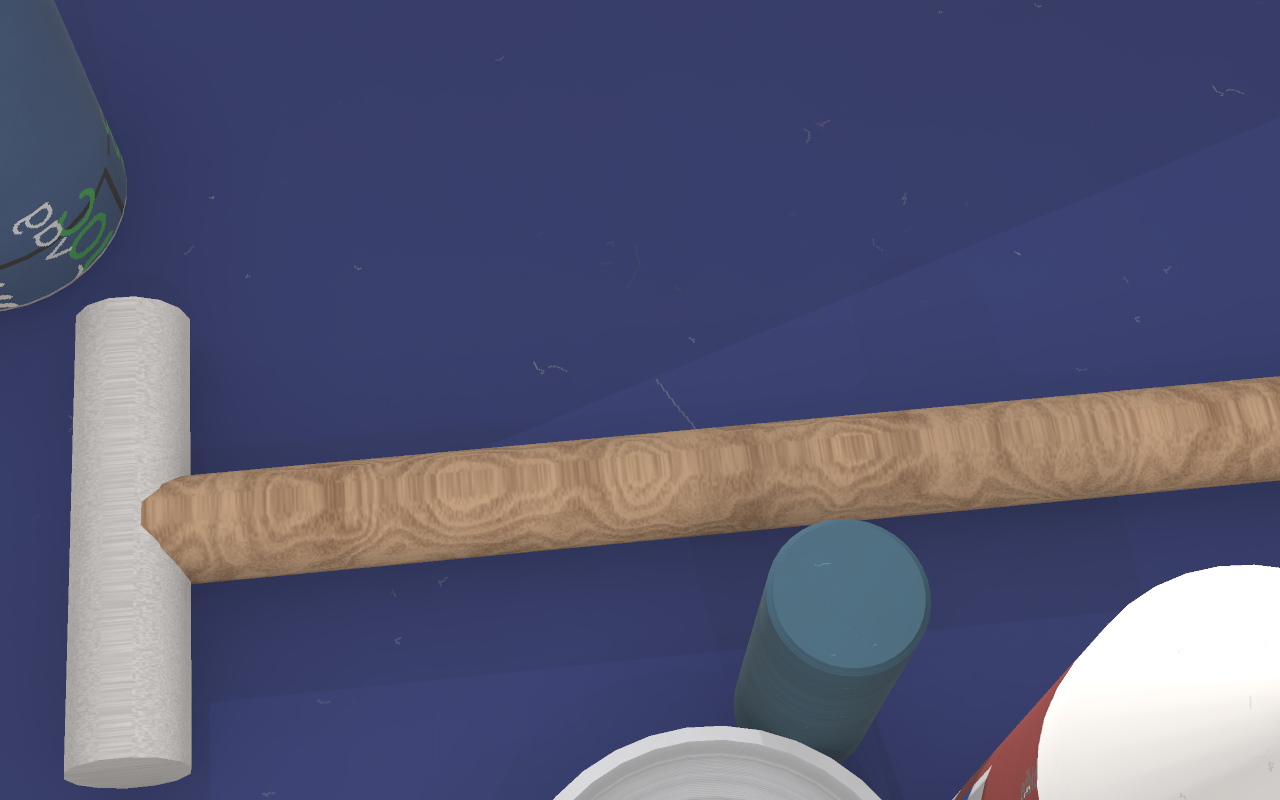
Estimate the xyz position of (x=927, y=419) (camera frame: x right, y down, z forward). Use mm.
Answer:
(67, 5, 406)

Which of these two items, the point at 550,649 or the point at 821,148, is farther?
the point at 821,148

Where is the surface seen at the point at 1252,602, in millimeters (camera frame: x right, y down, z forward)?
(90, 30, 257)

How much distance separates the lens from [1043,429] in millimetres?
404

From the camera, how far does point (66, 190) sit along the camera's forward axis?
1.350ft

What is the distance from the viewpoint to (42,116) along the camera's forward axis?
0.39m

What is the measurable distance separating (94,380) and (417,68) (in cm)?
12.8

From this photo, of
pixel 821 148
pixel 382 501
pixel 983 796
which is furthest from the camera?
pixel 821 148

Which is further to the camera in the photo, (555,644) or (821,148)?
(821,148)

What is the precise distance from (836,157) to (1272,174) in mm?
117

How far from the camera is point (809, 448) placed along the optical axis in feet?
1.31

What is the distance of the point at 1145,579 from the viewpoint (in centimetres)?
41.6

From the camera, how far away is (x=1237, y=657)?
24.6 centimetres

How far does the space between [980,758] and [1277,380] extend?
11.6 cm

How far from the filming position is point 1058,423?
1.329 feet

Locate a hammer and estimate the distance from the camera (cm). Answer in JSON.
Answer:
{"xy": [530, 502], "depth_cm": 39.4}

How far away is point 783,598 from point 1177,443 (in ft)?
0.42

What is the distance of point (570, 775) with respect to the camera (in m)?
0.39
